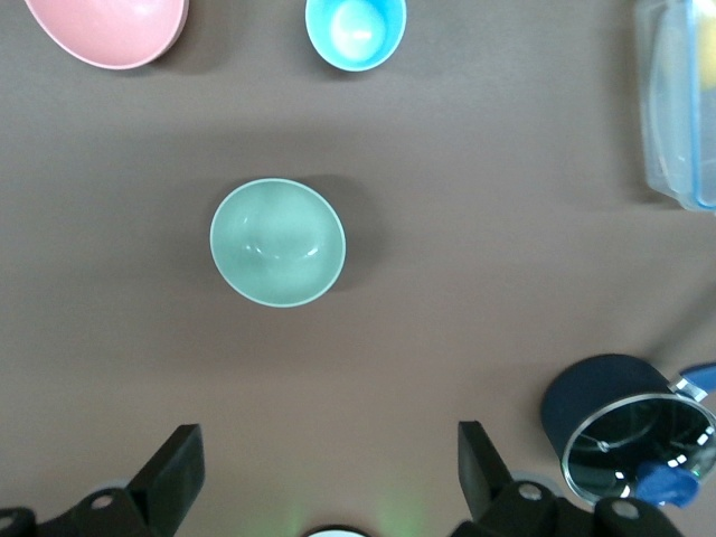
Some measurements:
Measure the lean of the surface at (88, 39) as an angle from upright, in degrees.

About 39°

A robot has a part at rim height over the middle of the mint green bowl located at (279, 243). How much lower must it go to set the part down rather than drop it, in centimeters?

About 3.9 cm

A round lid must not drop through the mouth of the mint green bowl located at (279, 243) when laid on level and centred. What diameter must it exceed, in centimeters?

About 12.5 cm

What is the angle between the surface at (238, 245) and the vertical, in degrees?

About 41°

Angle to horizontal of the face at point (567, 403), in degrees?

About 89°

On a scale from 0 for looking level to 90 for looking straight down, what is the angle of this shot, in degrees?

About 68°

